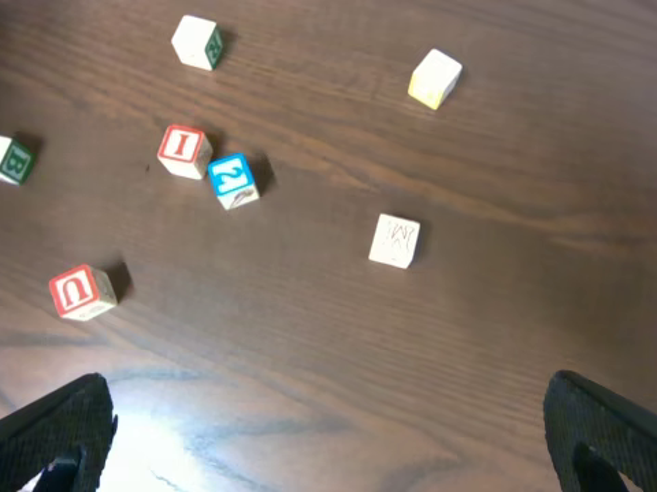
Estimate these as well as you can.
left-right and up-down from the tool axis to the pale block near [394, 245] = 5.2 centimetres right; 6.4 centimetres down
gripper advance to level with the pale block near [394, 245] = 22.3 centimetres
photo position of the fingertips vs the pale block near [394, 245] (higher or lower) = lower
